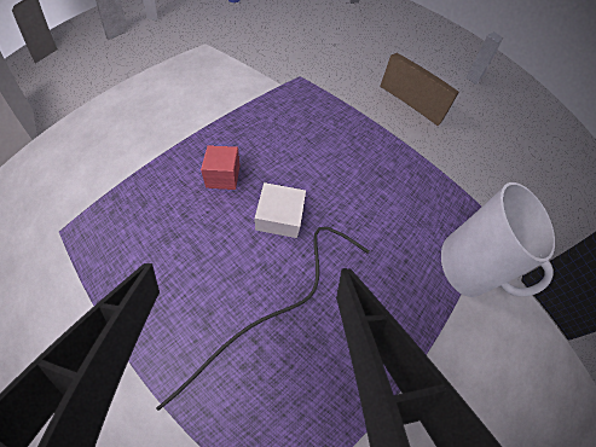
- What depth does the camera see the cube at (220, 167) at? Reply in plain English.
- The camera sees the cube at (220, 167) at a depth of 0.272 m.
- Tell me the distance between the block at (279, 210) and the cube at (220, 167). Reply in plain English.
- distance from the block at (279, 210) to the cube at (220, 167) is roughly 0.077 m
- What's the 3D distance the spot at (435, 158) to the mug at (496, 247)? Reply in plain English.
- A string stretched from the spot at (435, 158) to the mug at (496, 247) would measure 1.251 m.
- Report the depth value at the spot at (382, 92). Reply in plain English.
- In this image, the depth of the spot at (382, 92) is roughly 1.506 m.
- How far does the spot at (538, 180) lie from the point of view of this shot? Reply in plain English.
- Looking through the camera, the spot at (538, 180) is about 1.381 m away.
